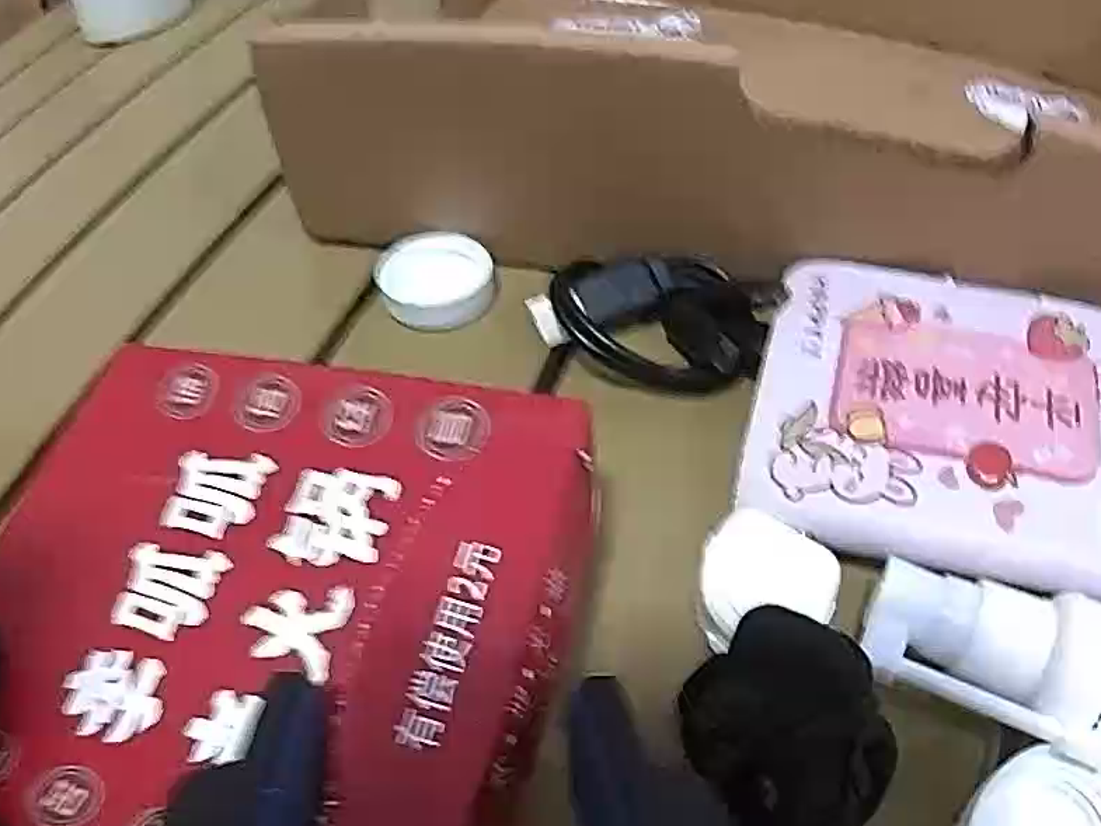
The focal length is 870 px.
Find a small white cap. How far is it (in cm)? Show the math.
Position in the image: (435, 281)
Endpoints: (373, 281), (497, 281)
Apparent span = 497 - 373 = 124 px
Actual span: about 3.1 cm
Distance from the camera = focal length * actual span / apparent span = 870 * 3.1 / 124 = 21.8 cm
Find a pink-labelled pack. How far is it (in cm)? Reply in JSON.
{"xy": [979, 431], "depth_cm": 15.0}
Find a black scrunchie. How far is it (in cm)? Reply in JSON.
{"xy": [790, 746], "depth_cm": 11.7}
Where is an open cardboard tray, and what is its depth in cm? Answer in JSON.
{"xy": [741, 157], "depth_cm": 17.7}
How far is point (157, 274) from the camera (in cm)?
24.8
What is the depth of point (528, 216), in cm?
21.1
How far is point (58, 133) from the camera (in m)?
0.324
